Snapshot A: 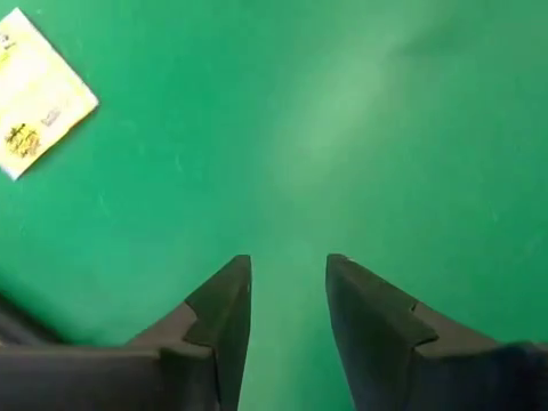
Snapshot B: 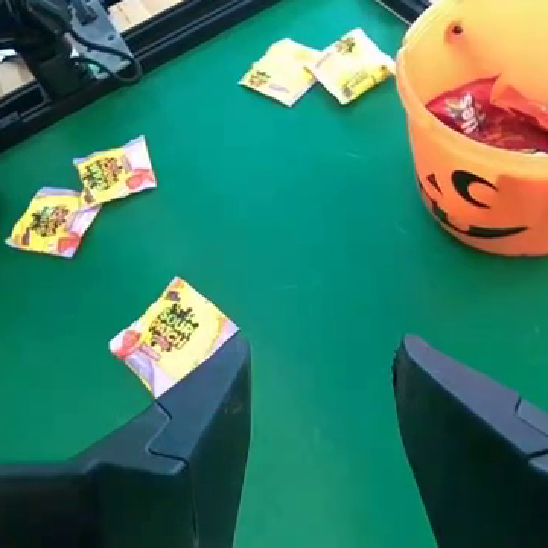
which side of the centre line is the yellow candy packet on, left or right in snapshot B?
left

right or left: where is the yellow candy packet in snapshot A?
left

